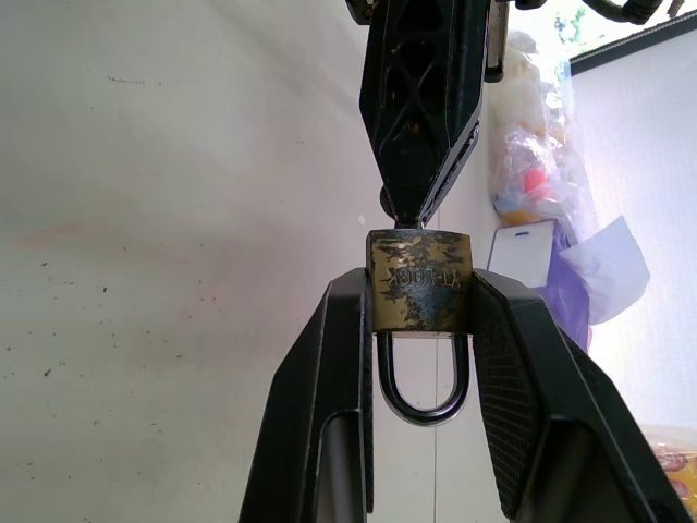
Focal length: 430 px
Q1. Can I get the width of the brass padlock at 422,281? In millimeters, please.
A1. about 23 millimeters

